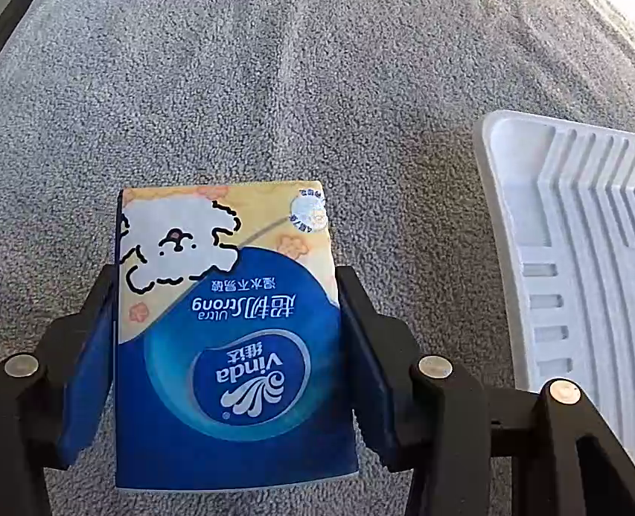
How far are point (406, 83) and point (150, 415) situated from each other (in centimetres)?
21.1

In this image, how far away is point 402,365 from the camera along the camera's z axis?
88 millimetres

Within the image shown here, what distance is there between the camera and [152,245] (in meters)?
0.102

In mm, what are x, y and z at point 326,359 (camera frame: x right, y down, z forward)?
(3, 23, 102)

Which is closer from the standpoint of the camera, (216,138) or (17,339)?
(17,339)

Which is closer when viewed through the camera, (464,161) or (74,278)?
(74,278)

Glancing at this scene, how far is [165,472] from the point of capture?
0.087 metres

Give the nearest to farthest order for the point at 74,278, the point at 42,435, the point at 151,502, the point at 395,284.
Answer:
the point at 42,435 → the point at 151,502 → the point at 74,278 → the point at 395,284

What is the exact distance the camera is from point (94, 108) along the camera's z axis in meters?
0.191

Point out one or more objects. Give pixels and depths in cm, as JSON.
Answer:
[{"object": "grey towel", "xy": [229, 42], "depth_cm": 22.6}]

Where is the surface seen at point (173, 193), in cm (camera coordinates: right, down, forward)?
(-3.5, -1.5, 10.7)

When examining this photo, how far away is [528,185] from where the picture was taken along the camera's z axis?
0.717ft

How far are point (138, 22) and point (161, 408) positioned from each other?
0.222 meters

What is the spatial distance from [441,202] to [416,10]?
15.0cm

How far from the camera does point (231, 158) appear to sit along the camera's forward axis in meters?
0.196

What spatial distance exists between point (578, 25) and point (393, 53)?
0.210 metres

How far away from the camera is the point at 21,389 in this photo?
0.066m

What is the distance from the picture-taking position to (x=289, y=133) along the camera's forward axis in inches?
8.12
